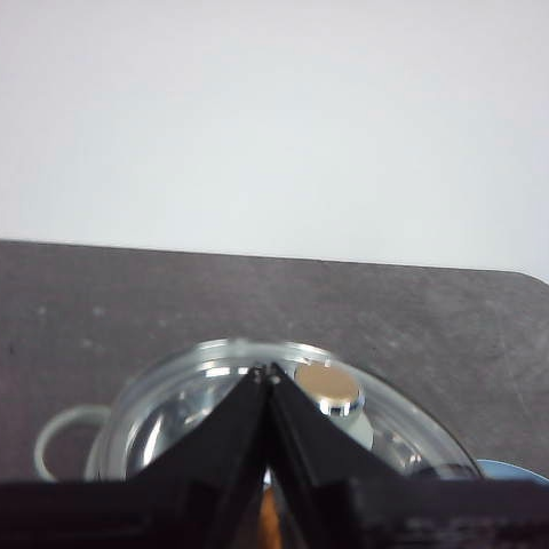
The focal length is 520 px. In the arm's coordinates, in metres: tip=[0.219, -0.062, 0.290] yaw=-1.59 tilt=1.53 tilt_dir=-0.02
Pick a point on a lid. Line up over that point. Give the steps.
Lid: pixel (176, 407)
Going straight down, the gripper lands: below the picture
Error right in the picture ≈ -0.029 m
Error up in the picture ≈ 0.186 m
Picture right, in the arm's axes = (cos(yaw), sin(yaw)) = (cos(-1.59), sin(-1.59)) = (-0.019, -1.000)
Picture up, in the arm's axes = (-sin(yaw), cos(yaw)) = (1.000, -0.019)
Move = error right × picture right + error up × picture up = -0.029 × (-0.019, -1.000) + 0.186 × (1.000, -0.019) = (0.187, 0.025) m
New position = tip + move = (0.219, -0.062) + (0.187, 0.025) = (0.406, -0.037) m
Distance to move = √(0.187² + 0.025²) = 0.189 m
Lined up before moving (within 0.02 m)? 0.189 ≥ 0.02, so no
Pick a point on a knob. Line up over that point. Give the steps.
Knob: pixel (328, 389)
Going straight down, the gripper lands: below the picture
Error right in the picture ≈ 0.054 m
Error up in the picture ≈ 0.131 m
Picture right, in the arm's axes = (cos(yaw), sin(yaw)) = (cos(-1.59), sin(-1.59)) = (-0.019, -1.000)
Picture up, in the arm's axes = (-sin(yaw), cos(yaw)) = (1.000, -0.019)
Move = error right × picture right + error up × picture up = 0.054 × (-0.019, -1.000) + 0.131 × (1.000, -0.019) = (0.130, -0.056) m
New position = tip + move = (0.219, -0.062) + (0.130, -0.056) = (0.349, -0.118) m
Distance to move = √(0.130² + (-0.056)²) = 0.142 m
Lined up before moving (within 0.02 m)? 0.142 ≥ 0.02, so no
